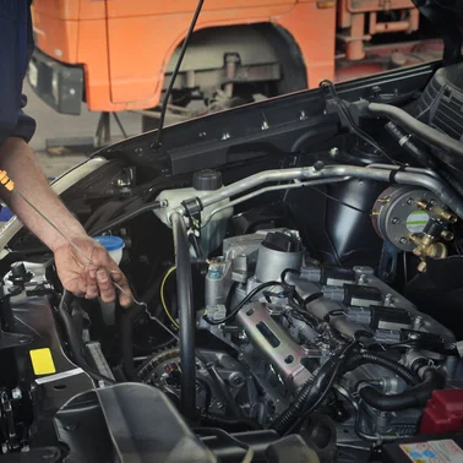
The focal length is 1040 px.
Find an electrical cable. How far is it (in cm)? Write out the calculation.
Pixel: (163, 297)
Opposite edges: (165, 272), (176, 328)
Span in the image = sqrt((176 - 165)^2 + (328 - 272)^2) = 57 px
True span: about 9.7 cm
Depth = focal length * true span / span in the image = 1040 * 9.7 / 57 = 177.0 cm
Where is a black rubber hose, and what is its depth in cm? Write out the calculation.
Pixel: (185, 316)
Opposite edges: (178, 213), (190, 419)
Span in the image = sqrt((190 - 178)^2 + (419 - 213)^2) = 206 px
True span: about 27.1 cm
Depth = focal length * true span / span in the image = 1040 * 27.1 / 206 = 136.8 cm
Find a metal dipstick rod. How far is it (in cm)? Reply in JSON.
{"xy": [10, 188], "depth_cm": 151.1}
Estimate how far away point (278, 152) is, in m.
1.91
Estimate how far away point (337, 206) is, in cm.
179.5
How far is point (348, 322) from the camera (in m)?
1.49
